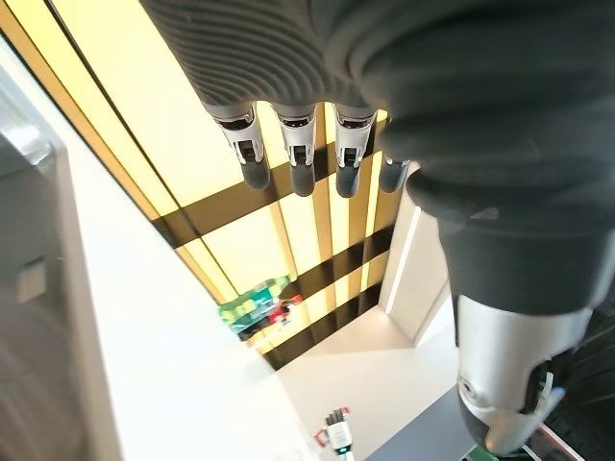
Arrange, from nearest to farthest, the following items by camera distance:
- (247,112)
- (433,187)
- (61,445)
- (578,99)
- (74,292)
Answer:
(578,99) < (433,187) < (247,112) < (61,445) < (74,292)

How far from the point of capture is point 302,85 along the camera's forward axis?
0.08 metres

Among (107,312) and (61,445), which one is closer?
(61,445)

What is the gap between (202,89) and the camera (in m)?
0.09

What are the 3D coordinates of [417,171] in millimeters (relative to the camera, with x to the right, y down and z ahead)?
(27, -20, 77)

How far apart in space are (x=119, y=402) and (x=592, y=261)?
10.21 inches

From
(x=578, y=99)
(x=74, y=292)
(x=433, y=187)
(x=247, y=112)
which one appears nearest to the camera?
(x=578, y=99)

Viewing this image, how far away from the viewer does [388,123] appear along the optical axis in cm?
7.0

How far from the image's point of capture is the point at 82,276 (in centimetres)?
25.7

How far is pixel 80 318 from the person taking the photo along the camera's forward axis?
23.4 cm

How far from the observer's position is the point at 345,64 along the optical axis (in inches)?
2.59

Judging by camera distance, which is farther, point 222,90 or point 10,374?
point 10,374

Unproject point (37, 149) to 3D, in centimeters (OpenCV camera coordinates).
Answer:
(-33.2, -11.9, 36.2)

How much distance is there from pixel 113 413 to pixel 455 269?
0.22 m

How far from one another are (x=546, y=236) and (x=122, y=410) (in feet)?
0.83

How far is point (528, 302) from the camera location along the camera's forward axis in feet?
0.26

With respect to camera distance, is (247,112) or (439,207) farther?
(247,112)

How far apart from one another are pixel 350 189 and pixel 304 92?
0.350 ft

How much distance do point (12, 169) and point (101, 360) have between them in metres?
0.31

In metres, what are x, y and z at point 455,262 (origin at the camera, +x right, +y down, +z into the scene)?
(0.040, 0.004, 0.085)

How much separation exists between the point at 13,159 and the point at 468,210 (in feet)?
1.61

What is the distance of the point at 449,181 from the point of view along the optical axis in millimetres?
68

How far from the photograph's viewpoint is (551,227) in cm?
6.4
